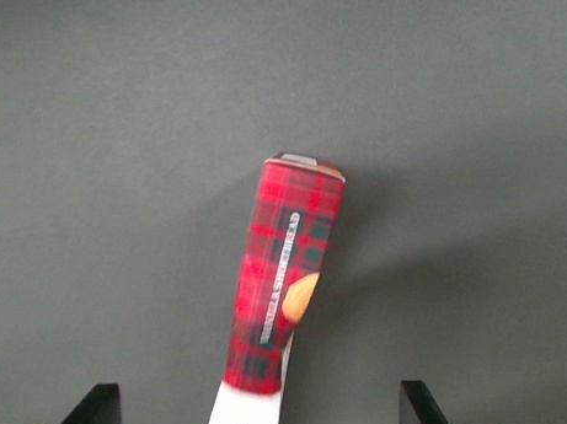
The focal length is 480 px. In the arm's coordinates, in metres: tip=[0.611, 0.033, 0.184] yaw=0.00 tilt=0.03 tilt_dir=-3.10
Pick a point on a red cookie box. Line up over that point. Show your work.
Red cookie box: at (273, 325)
Where the gripper would land: (271, 312)
Offset right in the picture ≈ 0.001 m
Offset up in the picture ≈ -0.007 m
Picture right, in the arm's axes = (cos(yaw), sin(yaw)) = (cos(0.00), sin(0.00)) = (1.000, 0.000)
Picture up, in the arm's axes = (-sin(yaw), cos(yaw)) = (0.000, 1.000)
Move = offset right × picture right + offset up × picture up = 0.001 × (1.000, 0.000) + (-0.007) × (0.000, 1.000) = (0.001, -0.007) m
Goal = tip + move = (0.611, 0.033) + (0.001, -0.007) = (0.612, 0.026) m
Length of the move = √(0.001² + (-0.007)²) = 0.007 m
Already lined up (within 0.02 m)? 0.007 < 0.02, so yes
